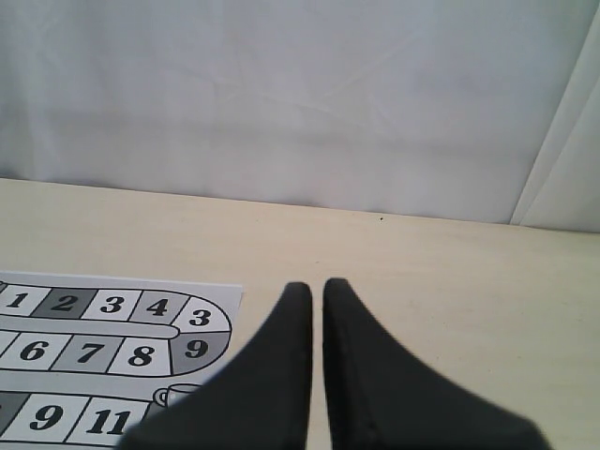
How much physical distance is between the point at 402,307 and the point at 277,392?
46.0 centimetres

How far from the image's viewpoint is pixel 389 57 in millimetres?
629

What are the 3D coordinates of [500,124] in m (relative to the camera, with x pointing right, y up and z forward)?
(0.284, 0.115, 0.659)

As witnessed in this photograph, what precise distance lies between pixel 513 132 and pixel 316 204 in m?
0.30

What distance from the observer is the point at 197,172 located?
0.72 m

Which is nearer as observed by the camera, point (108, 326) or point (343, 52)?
point (108, 326)

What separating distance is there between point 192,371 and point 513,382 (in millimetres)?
282

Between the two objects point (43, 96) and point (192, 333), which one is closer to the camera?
point (192, 333)

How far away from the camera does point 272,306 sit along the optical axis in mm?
487

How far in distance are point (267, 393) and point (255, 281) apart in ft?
1.53

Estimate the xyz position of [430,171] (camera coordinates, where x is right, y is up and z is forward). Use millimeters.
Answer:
(198, 52, 696)

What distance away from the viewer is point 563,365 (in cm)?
44.0

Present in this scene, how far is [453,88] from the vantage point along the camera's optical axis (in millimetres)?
642

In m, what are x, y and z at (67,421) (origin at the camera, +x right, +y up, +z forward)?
(-0.171, -0.160, 0.345)

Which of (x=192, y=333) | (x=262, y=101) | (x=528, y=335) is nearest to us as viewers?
(x=192, y=333)

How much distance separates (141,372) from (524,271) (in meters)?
0.47

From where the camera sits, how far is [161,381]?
0.39 metres

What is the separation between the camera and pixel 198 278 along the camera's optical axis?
1.713ft

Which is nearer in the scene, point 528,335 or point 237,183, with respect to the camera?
point 528,335

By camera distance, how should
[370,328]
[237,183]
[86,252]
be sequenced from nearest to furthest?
[370,328] → [86,252] → [237,183]

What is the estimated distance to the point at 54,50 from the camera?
651mm

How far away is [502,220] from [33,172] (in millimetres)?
740

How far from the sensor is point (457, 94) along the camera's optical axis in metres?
0.65
